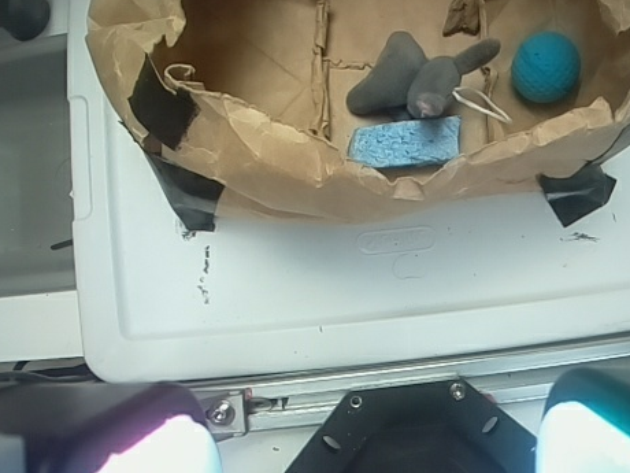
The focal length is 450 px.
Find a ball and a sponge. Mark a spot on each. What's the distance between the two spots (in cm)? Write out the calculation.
Ball: at (548, 66), depth ~ 25.8 cm
Sponge: at (406, 140), depth ~ 26.9 cm
Difference in the image plane ~ 9.3 cm
Depth difference = 26.9 - 25.8 = 1.1 cm
Distance = sqrt(difference in the image plane**2 + depth difference**2) = sqrt(9.3**2 + 1.1**2) = 9.4 cm
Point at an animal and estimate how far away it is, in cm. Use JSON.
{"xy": [417, 74], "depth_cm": 26.0}
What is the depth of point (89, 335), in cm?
28.6
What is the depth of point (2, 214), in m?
0.351
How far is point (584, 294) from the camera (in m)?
0.280
